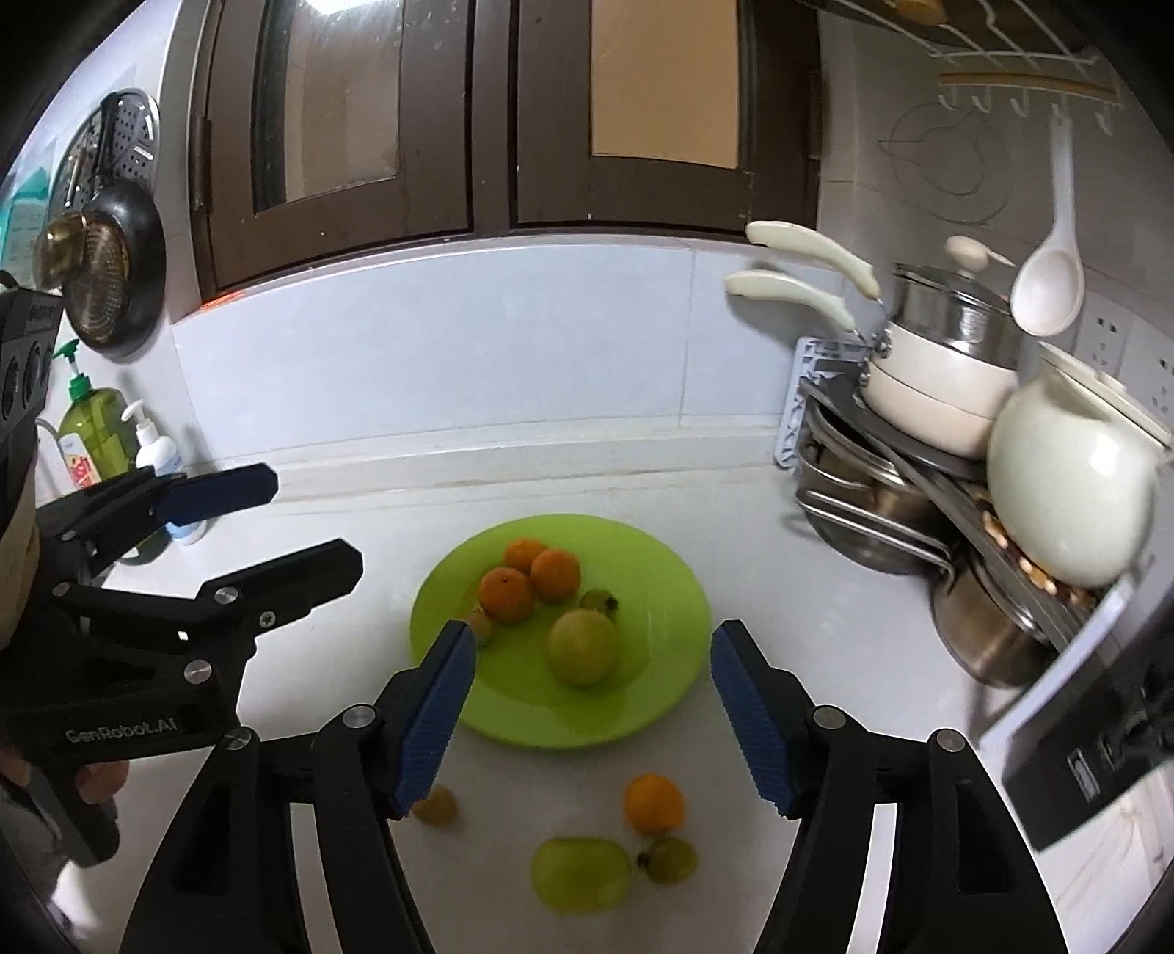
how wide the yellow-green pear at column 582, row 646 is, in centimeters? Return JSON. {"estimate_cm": 4.6}
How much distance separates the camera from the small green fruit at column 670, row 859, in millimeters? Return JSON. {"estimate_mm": 178}
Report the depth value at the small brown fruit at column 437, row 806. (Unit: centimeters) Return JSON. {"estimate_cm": 19.9}
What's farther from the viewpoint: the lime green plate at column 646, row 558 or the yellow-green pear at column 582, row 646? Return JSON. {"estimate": "lime green plate"}
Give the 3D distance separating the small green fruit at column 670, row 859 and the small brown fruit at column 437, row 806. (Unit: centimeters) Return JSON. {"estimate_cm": 12.9}
